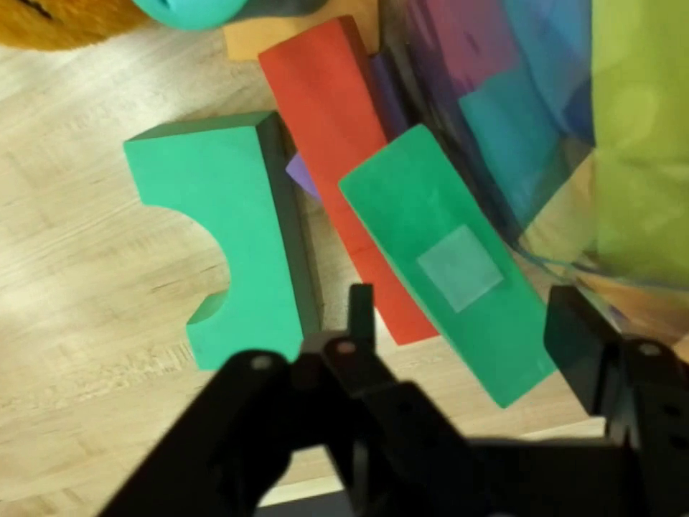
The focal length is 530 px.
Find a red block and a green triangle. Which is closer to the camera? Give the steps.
Red block: at (334, 136), depth ≈ 21.9 cm
Green triangle: at (413, 194), depth ≈ 17.7 cm
Depths: 17.7 < 21.9
Answer: green triangle
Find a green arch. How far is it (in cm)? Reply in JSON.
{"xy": [241, 236], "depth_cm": 29.4}
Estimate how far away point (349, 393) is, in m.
0.10
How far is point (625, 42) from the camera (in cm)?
11.6
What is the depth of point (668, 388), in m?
0.10
